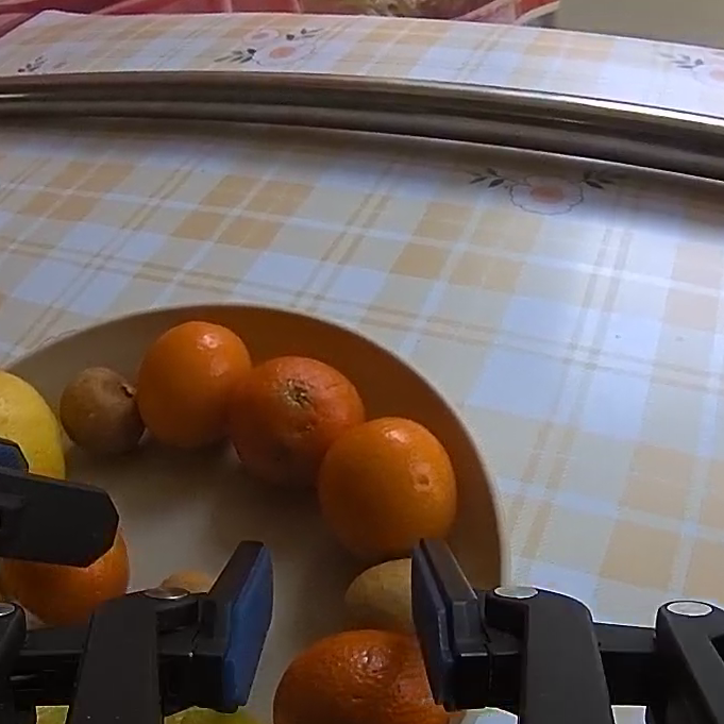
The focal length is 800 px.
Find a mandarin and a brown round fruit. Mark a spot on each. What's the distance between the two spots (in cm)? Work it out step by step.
Mandarin: pixel (197, 364), depth ≈ 23.9 cm
Brown round fruit: pixel (97, 407), depth ≈ 24.3 cm
Difference in the image plane ≈ 3.6 cm
Depth difference = 24.3 − 23.9 = 0.4 cm
Straight-line distance = √(difference in the image plane² + depth difference²) = √(3.6² + 0.4²) = 3.6 cm
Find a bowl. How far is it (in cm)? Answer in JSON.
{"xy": [185, 508], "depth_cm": 23.9}
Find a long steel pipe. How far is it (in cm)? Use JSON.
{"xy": [563, 124], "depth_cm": 32.8}
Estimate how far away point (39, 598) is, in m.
0.189
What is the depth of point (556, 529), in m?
0.218
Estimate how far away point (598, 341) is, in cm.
26.6
